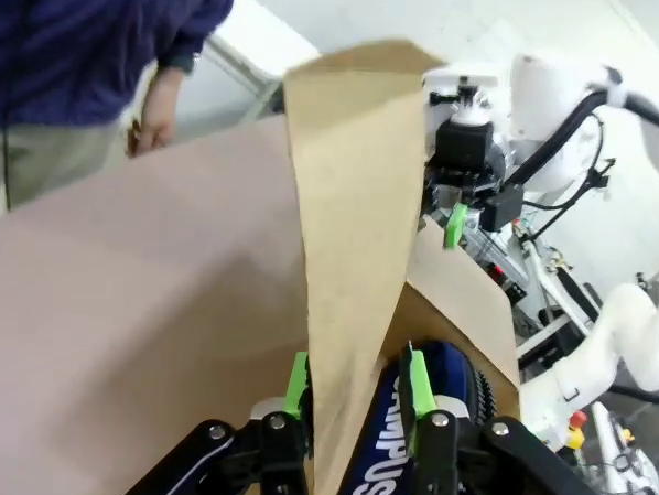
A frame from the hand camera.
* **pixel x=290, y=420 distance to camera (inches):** 4.2
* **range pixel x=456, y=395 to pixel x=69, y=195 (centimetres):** 34.9
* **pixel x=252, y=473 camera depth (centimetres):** 10.0
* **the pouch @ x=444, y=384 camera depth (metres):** 0.293
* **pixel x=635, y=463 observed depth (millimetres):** 755
